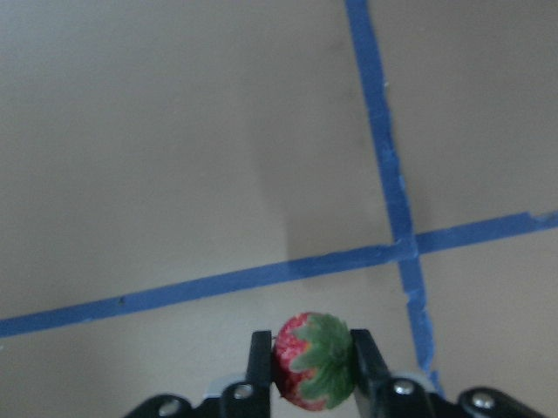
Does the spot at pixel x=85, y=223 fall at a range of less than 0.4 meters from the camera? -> Yes
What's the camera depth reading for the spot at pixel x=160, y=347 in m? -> 0.20 meters
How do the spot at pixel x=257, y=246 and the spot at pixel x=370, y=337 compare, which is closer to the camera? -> The spot at pixel x=370, y=337
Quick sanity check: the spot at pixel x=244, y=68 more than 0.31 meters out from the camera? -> No
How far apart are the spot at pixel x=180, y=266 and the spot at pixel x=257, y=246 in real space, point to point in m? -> 0.04 meters
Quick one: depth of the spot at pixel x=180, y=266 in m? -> 0.19 meters
